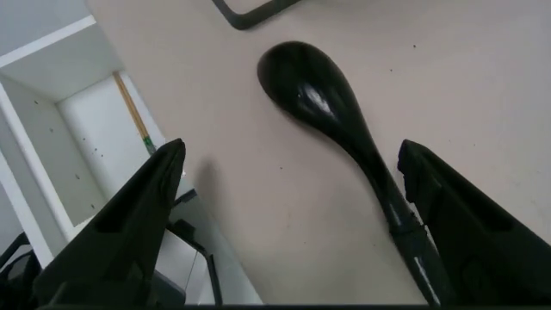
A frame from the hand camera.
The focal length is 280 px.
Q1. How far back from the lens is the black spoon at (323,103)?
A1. 138 mm.

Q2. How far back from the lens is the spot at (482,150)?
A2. 167 mm.

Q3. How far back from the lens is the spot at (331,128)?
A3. 138 mm.

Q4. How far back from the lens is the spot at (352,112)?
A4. 138 mm.

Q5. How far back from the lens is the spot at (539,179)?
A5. 166 mm.

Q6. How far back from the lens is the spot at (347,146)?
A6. 138 mm.

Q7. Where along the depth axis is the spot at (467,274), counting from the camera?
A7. 82 mm.

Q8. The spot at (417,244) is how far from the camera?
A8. 132 mm.

